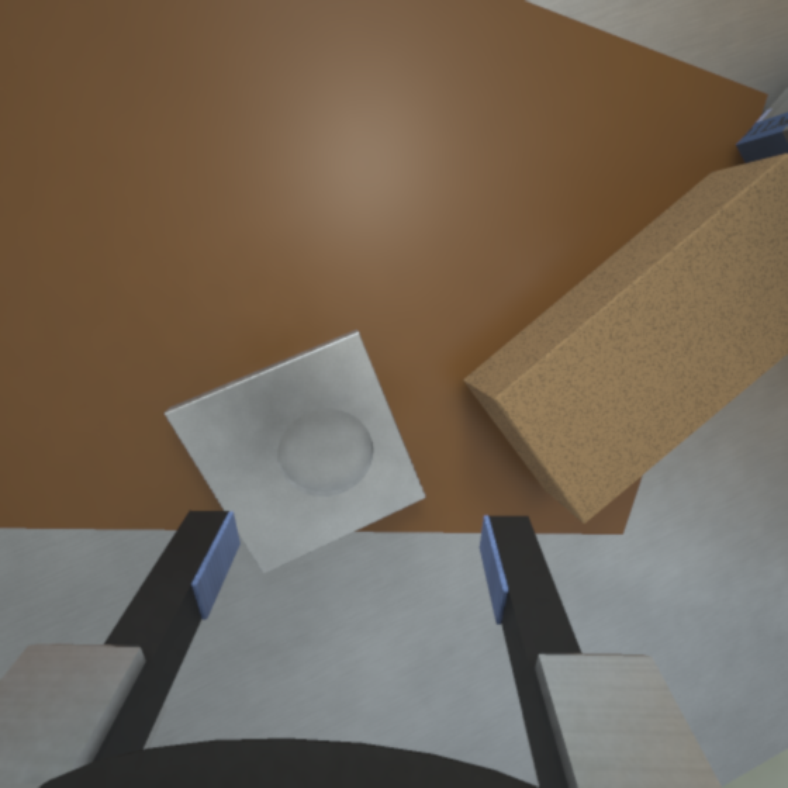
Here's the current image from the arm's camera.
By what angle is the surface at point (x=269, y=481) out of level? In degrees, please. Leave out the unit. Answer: 0
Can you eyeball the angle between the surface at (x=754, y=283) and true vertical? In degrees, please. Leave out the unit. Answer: 90
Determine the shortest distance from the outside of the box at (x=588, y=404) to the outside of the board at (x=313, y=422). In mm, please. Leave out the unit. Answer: 35
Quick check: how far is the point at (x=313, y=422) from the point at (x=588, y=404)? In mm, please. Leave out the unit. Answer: 111
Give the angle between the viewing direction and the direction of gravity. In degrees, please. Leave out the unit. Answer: 20
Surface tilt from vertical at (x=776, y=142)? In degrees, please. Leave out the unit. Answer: 0
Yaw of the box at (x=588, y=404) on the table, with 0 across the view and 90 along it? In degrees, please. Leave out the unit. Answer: 38
